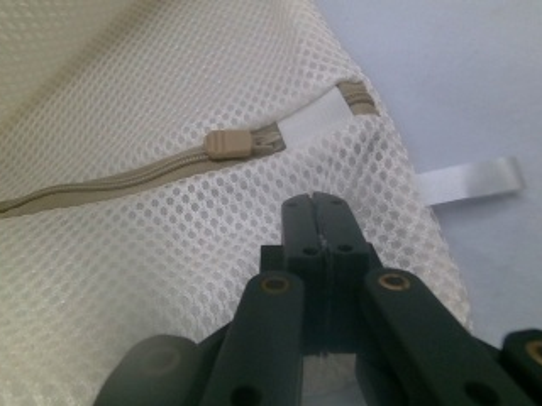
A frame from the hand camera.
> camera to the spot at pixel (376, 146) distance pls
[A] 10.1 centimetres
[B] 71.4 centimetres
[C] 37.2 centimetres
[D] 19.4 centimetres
[A]
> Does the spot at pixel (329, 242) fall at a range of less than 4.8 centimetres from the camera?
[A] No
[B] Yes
[A]
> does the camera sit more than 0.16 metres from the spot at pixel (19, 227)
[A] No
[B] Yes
[A]
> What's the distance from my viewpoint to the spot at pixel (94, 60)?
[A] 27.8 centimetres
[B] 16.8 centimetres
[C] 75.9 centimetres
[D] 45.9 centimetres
[B]
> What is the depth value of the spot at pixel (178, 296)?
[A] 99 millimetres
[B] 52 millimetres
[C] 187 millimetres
[A]
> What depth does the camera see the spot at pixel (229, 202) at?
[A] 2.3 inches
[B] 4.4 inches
[B]
